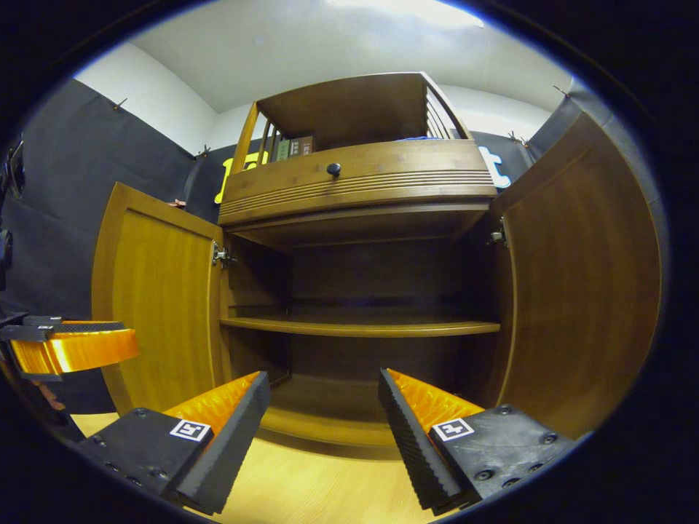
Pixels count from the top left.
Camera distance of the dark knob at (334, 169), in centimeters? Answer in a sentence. The distance from the camera to the dark knob at (334, 169) is 38.6 centimetres.
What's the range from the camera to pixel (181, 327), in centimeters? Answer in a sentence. The camera's distance to pixel (181, 327) comes out to 31.8 centimetres.
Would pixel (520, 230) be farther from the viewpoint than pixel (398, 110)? nope
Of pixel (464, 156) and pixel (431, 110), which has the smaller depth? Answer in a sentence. Between pixel (464, 156) and pixel (431, 110), the one closer to the camera is pixel (464, 156).
